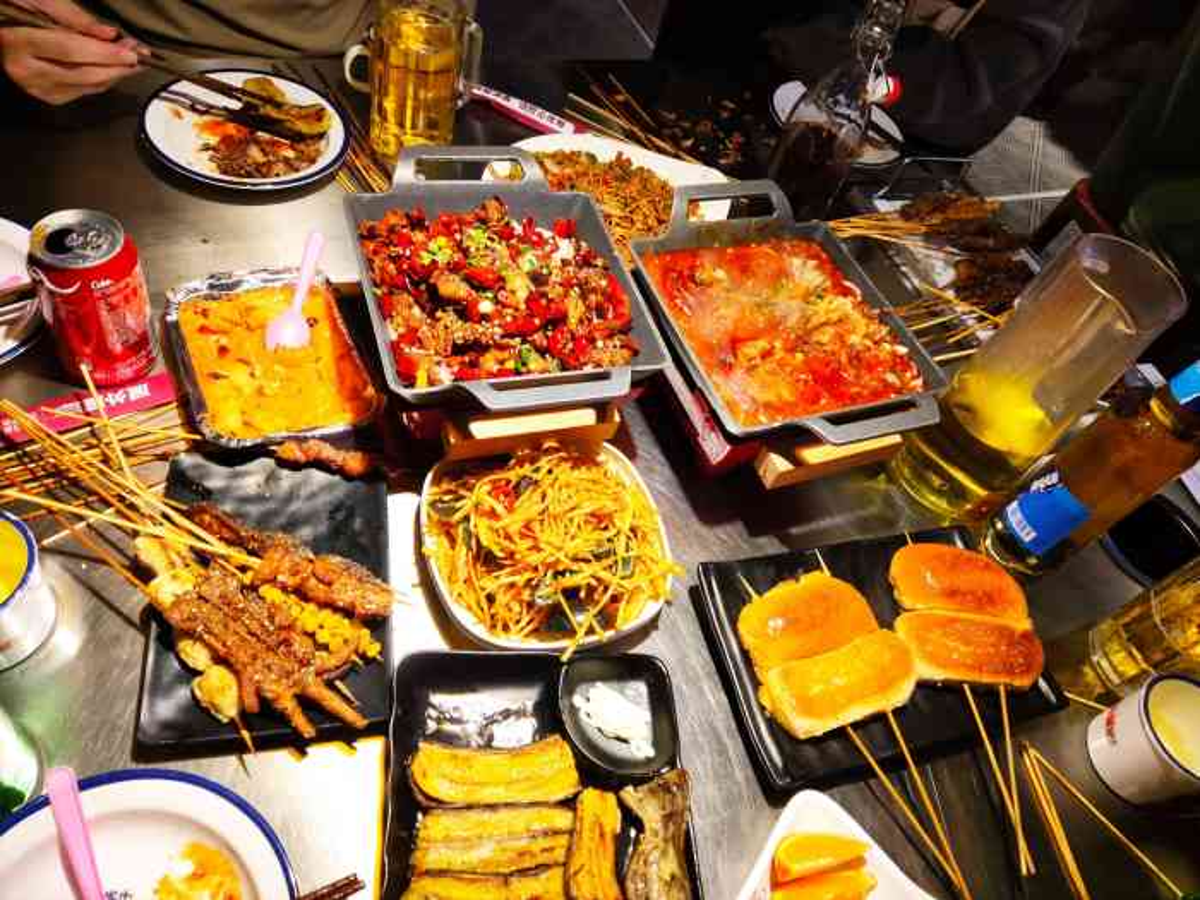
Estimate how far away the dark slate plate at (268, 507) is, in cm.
56.9
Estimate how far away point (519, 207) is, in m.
0.640
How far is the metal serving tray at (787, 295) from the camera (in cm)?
73.1
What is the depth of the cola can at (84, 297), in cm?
61.2
